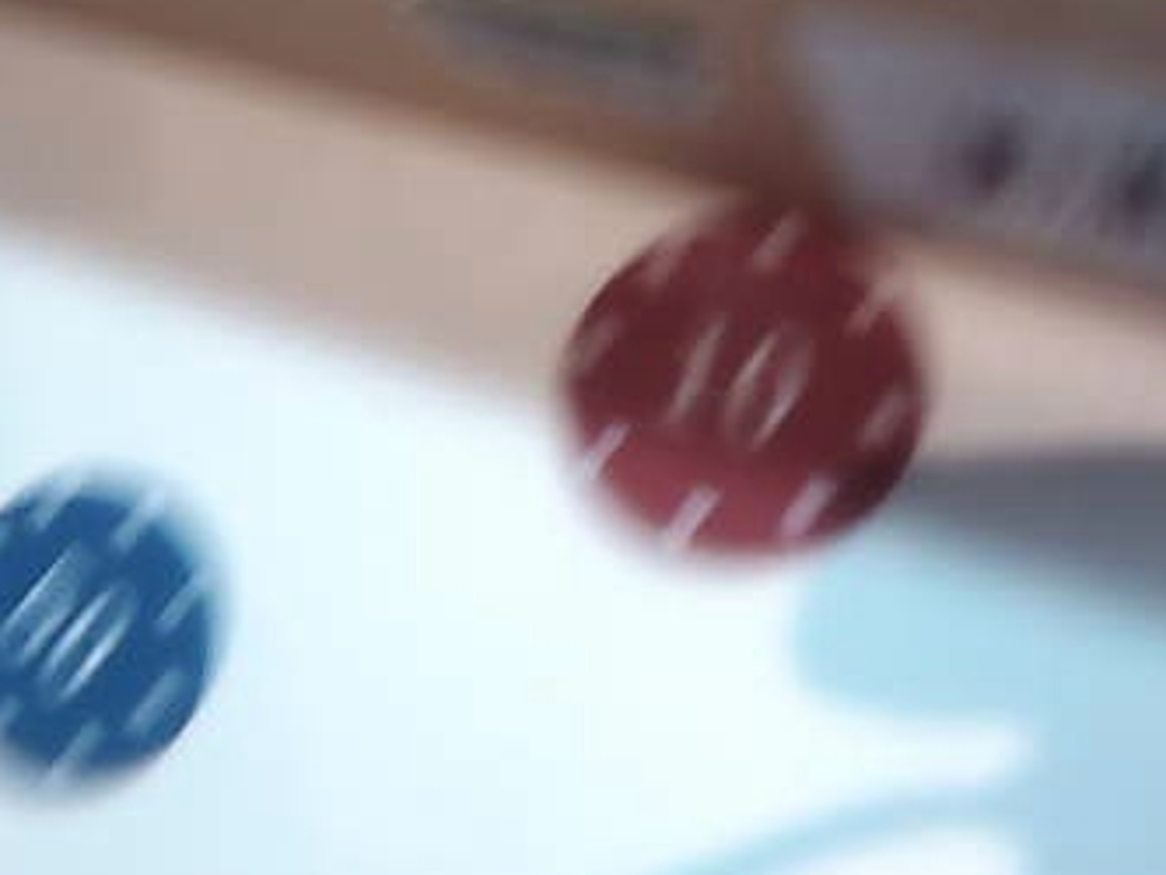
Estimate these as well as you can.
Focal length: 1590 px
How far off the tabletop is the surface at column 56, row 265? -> About 0.0 cm
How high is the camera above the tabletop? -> About 16.2 cm
